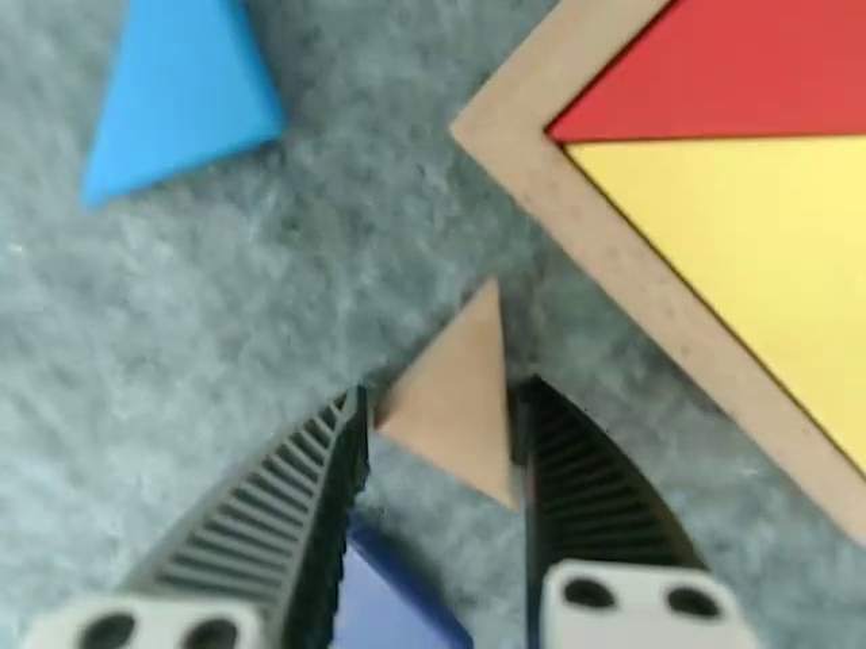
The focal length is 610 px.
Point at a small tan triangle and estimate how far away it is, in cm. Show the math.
Position in the image: (452, 411)
Edges: (382, 405), (506, 393)
Apparent span = √((506 − 382)² + (405 − 393)²) = 125 px
Actual span ≈ 2.4 cm
Distance = focal length × actual span ÷ apparent span = 610 × 2.4 ÷ 125 = 11.7 cm
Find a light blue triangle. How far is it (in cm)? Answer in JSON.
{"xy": [183, 87], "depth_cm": 8.8}
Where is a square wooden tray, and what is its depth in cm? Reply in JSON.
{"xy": [608, 257], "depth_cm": 10.2}
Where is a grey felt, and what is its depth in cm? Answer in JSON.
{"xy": [202, 337], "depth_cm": 11.5}
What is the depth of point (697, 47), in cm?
8.8
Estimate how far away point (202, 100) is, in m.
0.089
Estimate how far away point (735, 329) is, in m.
0.108
